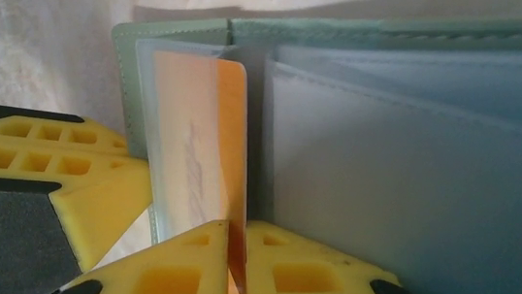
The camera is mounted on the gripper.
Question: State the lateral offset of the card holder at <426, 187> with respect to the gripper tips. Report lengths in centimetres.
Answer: For the card holder at <426, 187>: 3.1 cm to the right.

